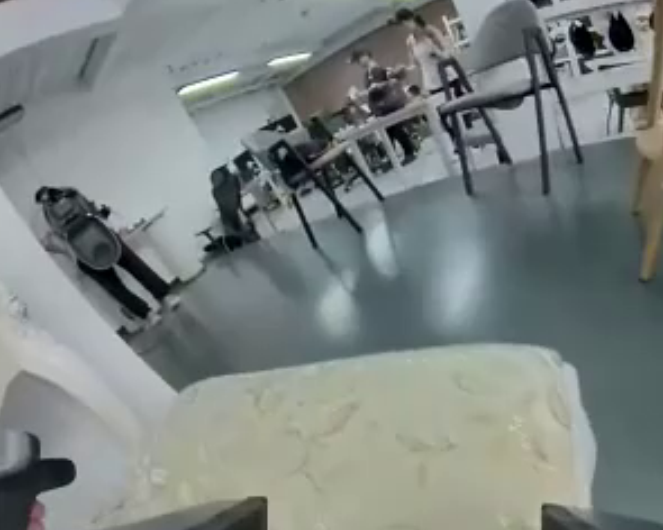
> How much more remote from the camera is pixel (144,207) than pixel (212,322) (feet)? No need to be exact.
6
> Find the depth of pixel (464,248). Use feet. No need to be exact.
4
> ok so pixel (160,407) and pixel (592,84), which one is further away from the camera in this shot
pixel (592,84)
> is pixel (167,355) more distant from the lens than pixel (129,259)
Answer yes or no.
No.
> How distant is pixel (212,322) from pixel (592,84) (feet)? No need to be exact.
9
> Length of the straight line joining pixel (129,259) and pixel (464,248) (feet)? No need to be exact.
10
